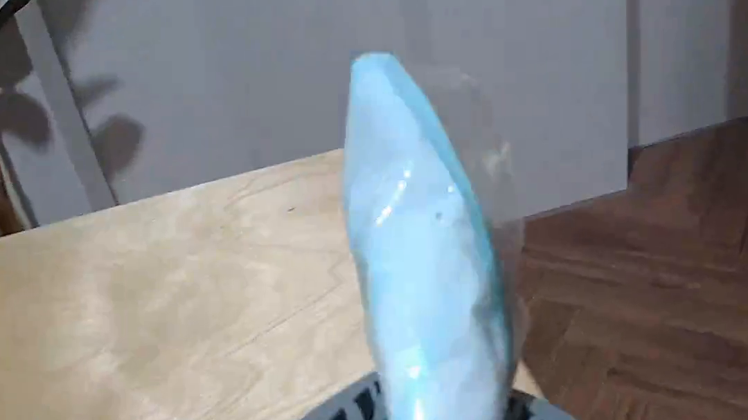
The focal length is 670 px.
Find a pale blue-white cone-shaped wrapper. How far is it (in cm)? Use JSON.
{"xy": [418, 230], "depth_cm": 9.6}
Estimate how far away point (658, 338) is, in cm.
132.6
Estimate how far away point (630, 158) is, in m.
1.97
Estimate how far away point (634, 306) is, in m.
1.41
